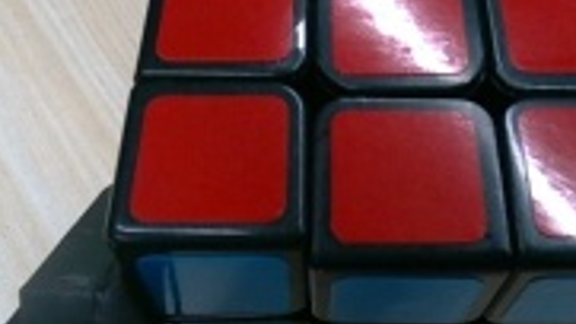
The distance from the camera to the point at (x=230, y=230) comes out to 6.6 cm.
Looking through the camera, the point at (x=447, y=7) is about 8.0 cm away.
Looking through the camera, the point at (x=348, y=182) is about 6.9 cm away.
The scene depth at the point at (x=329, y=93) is 7.7 cm.
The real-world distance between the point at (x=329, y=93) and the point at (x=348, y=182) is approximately 1.2 cm.
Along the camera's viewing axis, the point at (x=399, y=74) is 7.5 cm out.
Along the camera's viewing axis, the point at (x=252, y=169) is 6.9 cm out.
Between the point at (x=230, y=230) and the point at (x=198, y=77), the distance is 1.9 cm.
